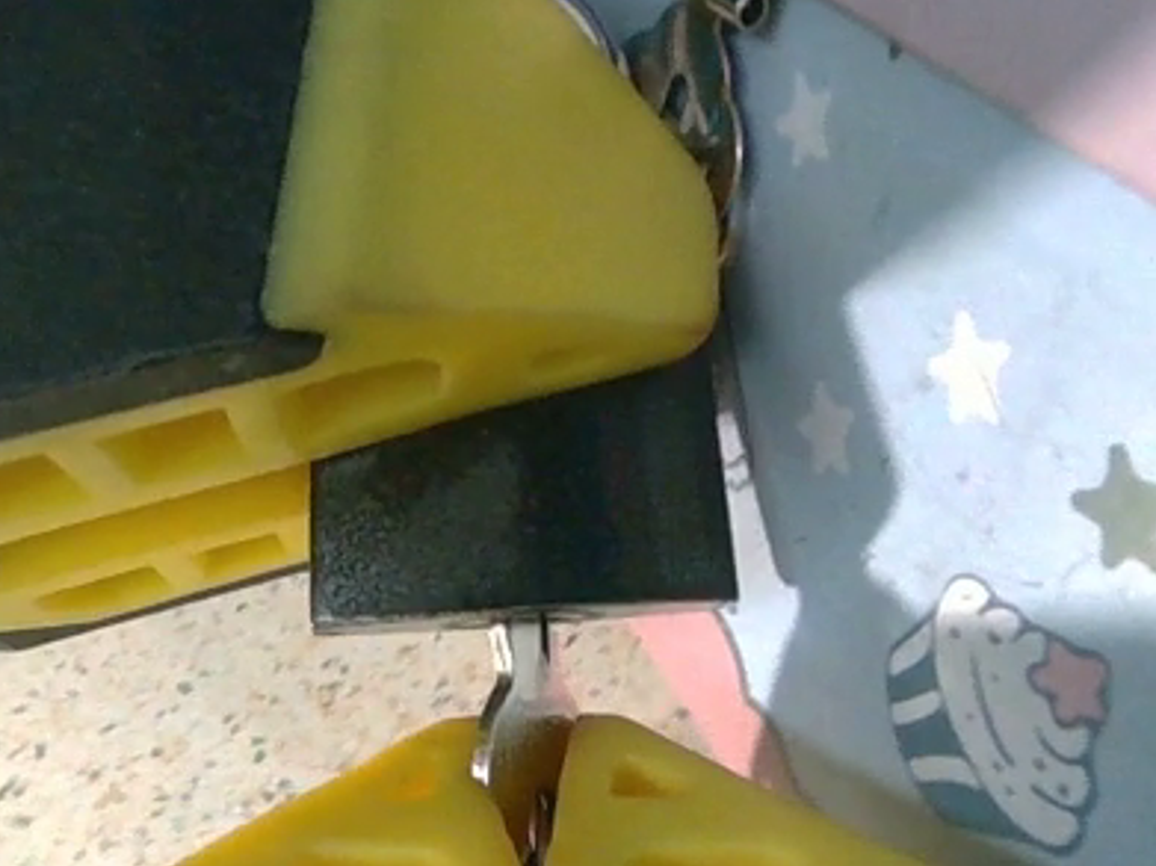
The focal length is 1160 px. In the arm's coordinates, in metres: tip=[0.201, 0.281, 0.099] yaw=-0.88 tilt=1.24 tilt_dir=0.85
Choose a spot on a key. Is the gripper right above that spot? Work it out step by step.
Key: pixel (518, 684)
Going straight down, the gripper lands at: (544, 793)
Error right in the image ≈ 0.003 m
Error up in the image ≈ 0.004 m
Image right, in the arm's axes = (cos(yaw), sin(yaw)) = (cos(-0.88), sin(-0.88)) = (0.637, -0.771)
Image up, in the arm's axes = (-sin(yaw), cos(yaw)) = (0.771, 0.637)
Move = error right × image right + error up × image up = 0.003 × (0.637, -0.771) + 0.004 × (0.771, 0.637) = (0.005, 0.000) m
New position = tip + move = (0.201, 0.281) + (0.005, 0.000) = (0.206, 0.281) m
Length of the move = √(0.005² + 0.000²) = 0.005 m
Lined up (within 0.02 m)? 0.005 < 0.02, so yes
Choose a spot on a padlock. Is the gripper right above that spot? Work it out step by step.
Padlock: pixel (518, 500)
Going straight down, the gripper lands at: (544, 793)
Error right in the image ≈ 0.008 m (measured parallel to the ground, though from here the point appears left of the landing spot)
Error up in the image ≈ 0.013 m
Image right, in the arm's axes = (cos(yaw), sin(yaw)) = (cos(-0.88), sin(-0.88)) = (0.637, -0.771)
Image up, in the arm's axes = (-sin(yaw), cos(yaw)) = (0.771, 0.637)
Move = error right × image right + error up × image up = 0.008 × (0.637, -0.771) + 0.013 × (0.771, 0.637) = (0.015, 0.002) m
New position = tip + move = (0.201, 0.281) + (0.015, 0.002) = (0.216, 0.283) m
Length of the move = √(0.015² + 0.002²) = 0.015 m
Lined up (within 0.02 m)? 0.015 < 0.02, so yes
